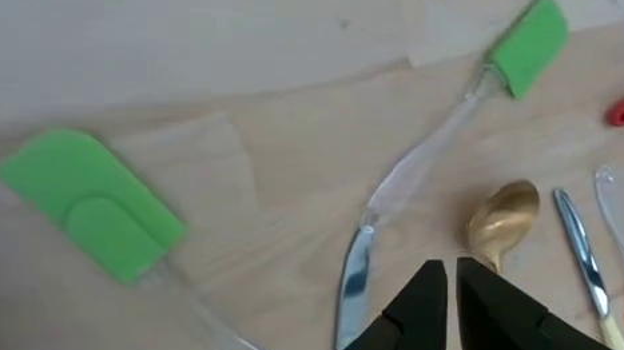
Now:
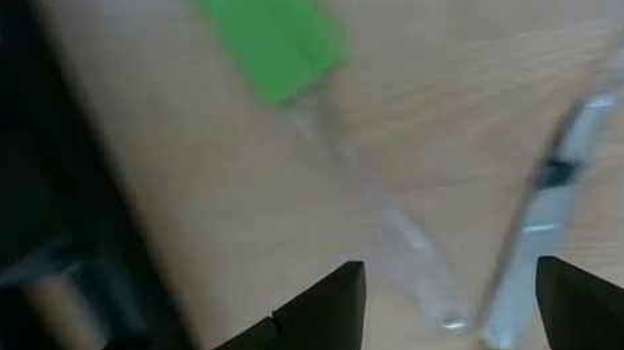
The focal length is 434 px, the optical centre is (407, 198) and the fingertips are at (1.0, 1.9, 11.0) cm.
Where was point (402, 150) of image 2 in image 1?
[239, 290]
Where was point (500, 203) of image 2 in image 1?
[321, 312]
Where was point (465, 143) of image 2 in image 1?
[285, 276]
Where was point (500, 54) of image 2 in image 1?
[296, 213]
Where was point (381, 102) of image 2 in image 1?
[217, 259]
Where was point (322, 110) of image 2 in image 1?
[170, 272]
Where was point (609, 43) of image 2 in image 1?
[365, 192]
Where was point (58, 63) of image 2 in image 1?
out of view
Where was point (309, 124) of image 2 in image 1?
[161, 285]
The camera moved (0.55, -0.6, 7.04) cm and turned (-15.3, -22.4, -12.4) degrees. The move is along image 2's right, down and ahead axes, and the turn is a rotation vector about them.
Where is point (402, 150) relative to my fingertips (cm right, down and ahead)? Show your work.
Same point in image 1: (239, 290)
Lens distortion: small, but there's too little parallax to triangulate reliably
Depth ≈ 15.4 cm
Right of the camera = (x - centre x) · depth / focal length = (402 - 407) · 15.4 / 434 = -0.2 cm
Down from the camera = (y - centre y) · depth / focal length = (150 - 198) · 15.4 / 434 = -1.7 cm
Offset = (right, down, depth) - fingertips = (-0.2, -1.7, 15.4) - (1.0, 1.9, 11.0) = (-1.2, -3.6, 4.4) cm
Is that point where the fingertips would close? no
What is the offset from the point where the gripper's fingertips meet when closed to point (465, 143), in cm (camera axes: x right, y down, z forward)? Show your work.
Same point in image 1: (285, 276)
Lens distortion: small
With the camera's turn undone = (285, 276) rotated by (15.3, 22.4, 12.4) degrees = (457, 149)
Parallax in x = 457 - 465 = -8 px, too small to triangulate
Depth ≈ 15.3 cm
Right of the camera = (x - centre x) · depth / focal length = (465 - 407) · 15.3 / 434 = 2.0 cm
Down from the camera = (y - centre y) · depth / focal length = (143 - 198) · 15.3 / 434 = -1.9 cm
Offset = (right, down, depth) - fingertips = (2.0, -1.9, 15.3) - (1.0, 1.9, 11.0) = (1.0, -3.8, 4.3) cm
Is that point where the fingertips would close? no
